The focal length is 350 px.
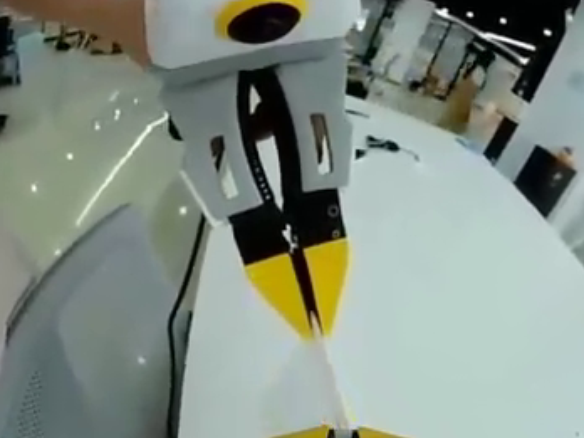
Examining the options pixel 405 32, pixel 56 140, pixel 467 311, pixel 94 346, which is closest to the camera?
pixel 94 346

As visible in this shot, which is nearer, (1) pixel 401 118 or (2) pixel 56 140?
(1) pixel 401 118

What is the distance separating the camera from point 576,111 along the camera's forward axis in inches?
82.68

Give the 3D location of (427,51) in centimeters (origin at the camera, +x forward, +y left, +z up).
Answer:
(508.6, -210.9, 284.0)

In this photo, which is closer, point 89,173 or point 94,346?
point 94,346

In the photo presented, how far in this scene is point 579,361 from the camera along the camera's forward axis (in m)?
0.51

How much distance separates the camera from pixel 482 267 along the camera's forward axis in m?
0.70

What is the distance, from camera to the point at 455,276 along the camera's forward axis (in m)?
0.64

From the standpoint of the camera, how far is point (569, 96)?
219.9 cm

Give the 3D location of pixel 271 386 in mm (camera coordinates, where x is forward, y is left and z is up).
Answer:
(362, 27, -184)

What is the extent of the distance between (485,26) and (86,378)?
20.695ft

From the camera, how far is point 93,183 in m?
2.40

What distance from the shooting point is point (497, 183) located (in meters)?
1.29

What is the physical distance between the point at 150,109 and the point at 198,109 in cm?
401.6

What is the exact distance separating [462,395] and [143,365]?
16.17 inches

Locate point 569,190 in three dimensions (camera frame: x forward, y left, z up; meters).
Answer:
(1.978, -1.972, 0.267)

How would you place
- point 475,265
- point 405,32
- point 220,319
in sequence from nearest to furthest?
point 220,319 < point 475,265 < point 405,32

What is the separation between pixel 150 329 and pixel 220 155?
272mm

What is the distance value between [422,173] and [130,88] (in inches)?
165.78

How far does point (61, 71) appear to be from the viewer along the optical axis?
3.95m

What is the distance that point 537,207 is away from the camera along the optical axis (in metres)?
2.15

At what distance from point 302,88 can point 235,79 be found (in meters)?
0.03

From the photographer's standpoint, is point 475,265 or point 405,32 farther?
point 405,32
